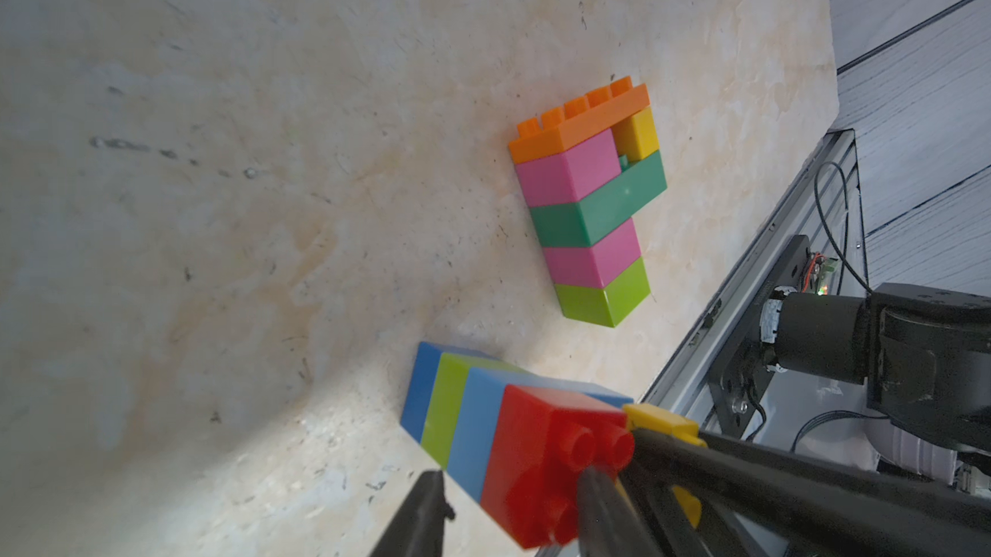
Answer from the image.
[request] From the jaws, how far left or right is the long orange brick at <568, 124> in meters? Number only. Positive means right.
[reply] 0.026
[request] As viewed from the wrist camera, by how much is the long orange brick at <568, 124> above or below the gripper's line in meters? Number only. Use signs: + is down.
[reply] -0.067
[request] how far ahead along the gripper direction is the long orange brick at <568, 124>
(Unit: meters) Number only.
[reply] 0.087
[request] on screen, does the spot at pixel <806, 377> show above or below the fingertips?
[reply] above
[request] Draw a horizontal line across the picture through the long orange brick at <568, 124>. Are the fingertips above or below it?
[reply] below
